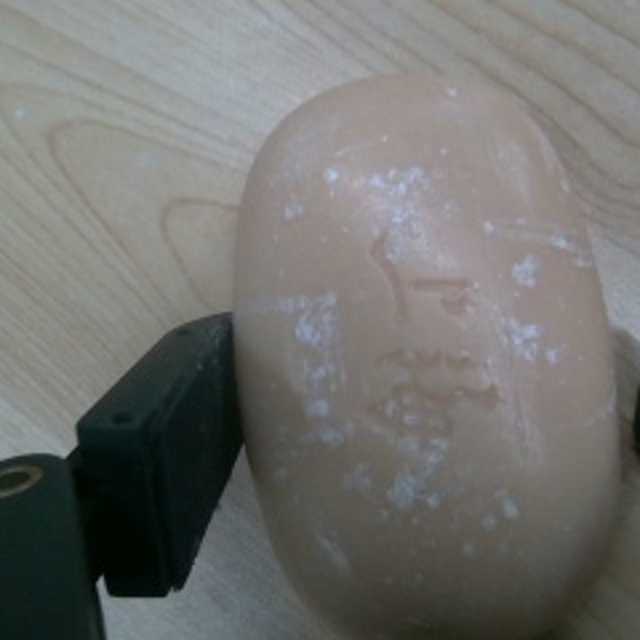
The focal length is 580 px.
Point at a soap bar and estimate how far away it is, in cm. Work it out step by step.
Position in the image: (428, 348)
Edge pixels: (238, 379), (609, 343)
Apparent span = sqrt((609 - 238)**2 + (379 - 343)**2) = 373 px
Real span ~ 5.2 cm
Depth = focal length * real span / apparent span = 580 * 5.2 / 373 = 8.1 cm
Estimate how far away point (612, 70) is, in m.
0.115
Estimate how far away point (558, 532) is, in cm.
7.2
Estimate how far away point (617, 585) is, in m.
0.100
